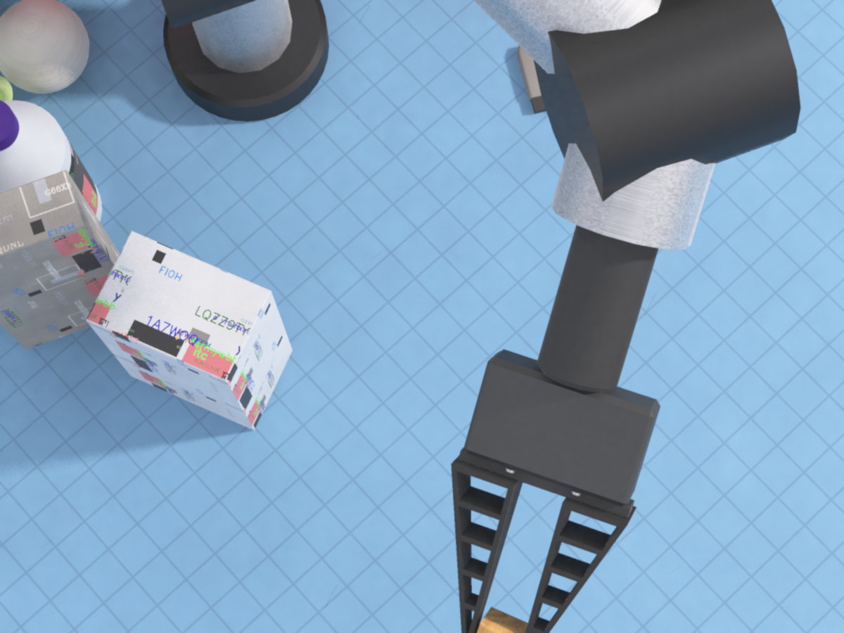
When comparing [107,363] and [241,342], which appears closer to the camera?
[241,342]

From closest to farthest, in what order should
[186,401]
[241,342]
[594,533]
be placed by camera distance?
[594,533]
[241,342]
[186,401]

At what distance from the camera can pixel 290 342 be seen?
1.16 m

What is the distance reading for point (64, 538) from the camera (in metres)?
1.13

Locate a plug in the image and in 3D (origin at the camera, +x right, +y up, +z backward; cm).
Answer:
(530, 80), at (7.7, 16.8, -119.9)

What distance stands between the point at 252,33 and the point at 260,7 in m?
0.03

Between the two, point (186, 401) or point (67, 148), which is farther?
point (186, 401)

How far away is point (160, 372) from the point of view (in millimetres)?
1078

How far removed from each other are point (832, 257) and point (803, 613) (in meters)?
0.25

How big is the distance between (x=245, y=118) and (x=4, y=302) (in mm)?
234

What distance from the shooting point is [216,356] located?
1.00 metres

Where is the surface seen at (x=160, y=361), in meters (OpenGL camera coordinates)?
(-0.161, -0.027, -1.034)

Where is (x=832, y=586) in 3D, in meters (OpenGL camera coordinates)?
(0.272, -0.179, -1.116)

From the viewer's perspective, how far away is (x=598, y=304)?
78.5 centimetres

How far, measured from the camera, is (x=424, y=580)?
1.12 meters

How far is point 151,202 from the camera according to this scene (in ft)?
3.90

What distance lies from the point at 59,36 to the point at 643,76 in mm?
554

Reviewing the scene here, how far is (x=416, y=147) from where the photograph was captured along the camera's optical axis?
3.926 ft
